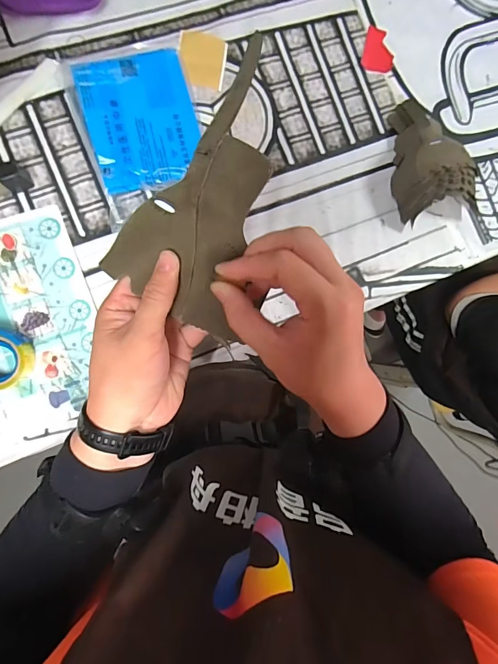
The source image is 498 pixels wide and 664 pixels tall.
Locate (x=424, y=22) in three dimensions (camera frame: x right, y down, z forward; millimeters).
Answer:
(405, -714, 880)

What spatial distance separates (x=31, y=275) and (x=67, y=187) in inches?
7.32

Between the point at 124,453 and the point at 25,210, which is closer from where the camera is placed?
the point at 124,453

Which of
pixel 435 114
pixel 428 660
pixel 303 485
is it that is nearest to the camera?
pixel 428 660

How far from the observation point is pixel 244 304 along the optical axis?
0.872 ft

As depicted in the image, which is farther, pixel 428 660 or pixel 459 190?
pixel 459 190

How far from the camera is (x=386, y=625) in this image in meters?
0.242

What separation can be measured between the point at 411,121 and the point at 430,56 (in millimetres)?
193

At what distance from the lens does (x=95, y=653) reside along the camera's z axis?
217 mm

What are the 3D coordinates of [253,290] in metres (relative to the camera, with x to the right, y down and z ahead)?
(0.004, -0.033, 0.304)

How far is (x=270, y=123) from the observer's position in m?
0.820

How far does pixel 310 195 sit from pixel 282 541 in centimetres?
71.8

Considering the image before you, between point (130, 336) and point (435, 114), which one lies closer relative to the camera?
point (130, 336)

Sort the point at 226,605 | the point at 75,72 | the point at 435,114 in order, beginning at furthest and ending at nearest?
the point at 435,114 → the point at 75,72 → the point at 226,605

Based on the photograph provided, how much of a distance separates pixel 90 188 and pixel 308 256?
2.164 feet

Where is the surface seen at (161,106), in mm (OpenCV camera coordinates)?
(-175, -451, 771)

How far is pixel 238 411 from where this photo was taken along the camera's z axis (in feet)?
1.570

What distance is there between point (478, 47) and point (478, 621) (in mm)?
1125

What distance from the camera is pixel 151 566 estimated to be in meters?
0.271

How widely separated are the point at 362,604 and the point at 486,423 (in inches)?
31.34

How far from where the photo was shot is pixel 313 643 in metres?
0.223

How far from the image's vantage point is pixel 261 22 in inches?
32.18

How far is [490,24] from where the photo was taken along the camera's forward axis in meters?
0.893
